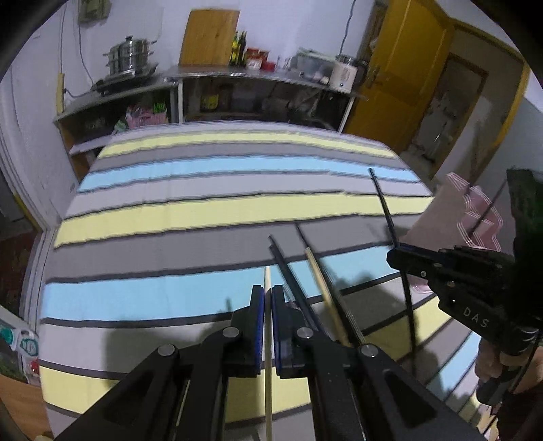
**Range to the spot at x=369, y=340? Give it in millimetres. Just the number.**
185

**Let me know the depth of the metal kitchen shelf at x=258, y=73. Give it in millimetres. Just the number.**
864

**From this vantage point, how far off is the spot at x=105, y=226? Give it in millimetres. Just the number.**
206

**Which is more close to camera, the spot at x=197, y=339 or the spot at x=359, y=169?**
spot at x=197, y=339

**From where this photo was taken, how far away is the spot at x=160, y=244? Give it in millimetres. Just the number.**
211

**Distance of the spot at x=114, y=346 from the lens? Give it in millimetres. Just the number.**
136

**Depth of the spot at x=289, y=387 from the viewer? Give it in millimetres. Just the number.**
150

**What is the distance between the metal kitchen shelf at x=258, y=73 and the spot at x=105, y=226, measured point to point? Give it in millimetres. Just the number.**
1095

